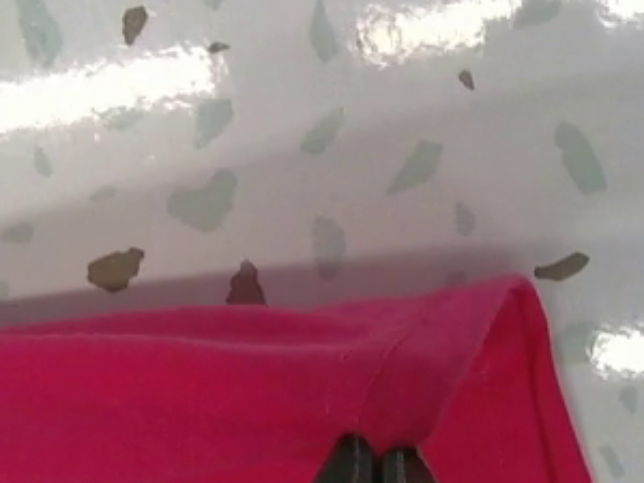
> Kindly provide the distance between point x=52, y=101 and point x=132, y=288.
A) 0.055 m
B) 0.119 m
A)
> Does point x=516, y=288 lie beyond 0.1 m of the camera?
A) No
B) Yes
B)
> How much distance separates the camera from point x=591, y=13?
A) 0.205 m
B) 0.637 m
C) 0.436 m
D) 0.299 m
A)
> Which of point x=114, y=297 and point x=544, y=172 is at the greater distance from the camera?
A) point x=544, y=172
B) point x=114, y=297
B)
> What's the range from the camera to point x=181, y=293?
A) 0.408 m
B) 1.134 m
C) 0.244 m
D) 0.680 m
C)
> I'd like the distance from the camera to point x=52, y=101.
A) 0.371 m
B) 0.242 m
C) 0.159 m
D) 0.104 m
B)
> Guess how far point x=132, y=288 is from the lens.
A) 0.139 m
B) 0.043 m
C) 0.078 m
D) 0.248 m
D)
